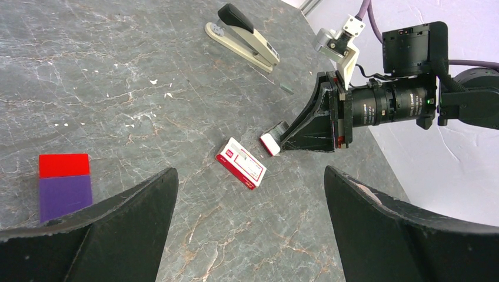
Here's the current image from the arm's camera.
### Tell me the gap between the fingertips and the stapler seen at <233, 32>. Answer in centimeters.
~40.7 cm

